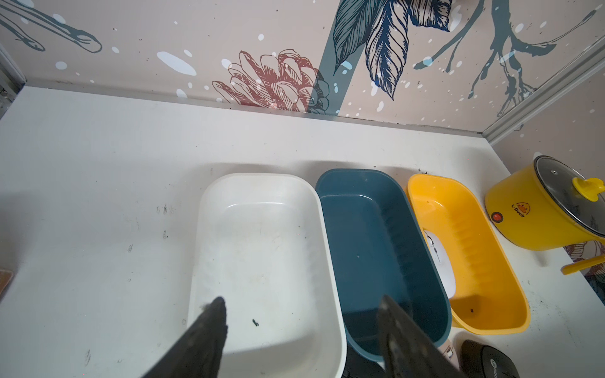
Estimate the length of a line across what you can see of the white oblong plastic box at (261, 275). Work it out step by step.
Real size ≈ 16.1 cm
Opposite edges: (192, 275), (333, 275)
Size in pixels = 333 - 192 = 141 px
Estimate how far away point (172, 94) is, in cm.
44.9
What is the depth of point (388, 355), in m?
0.085
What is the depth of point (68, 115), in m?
0.346
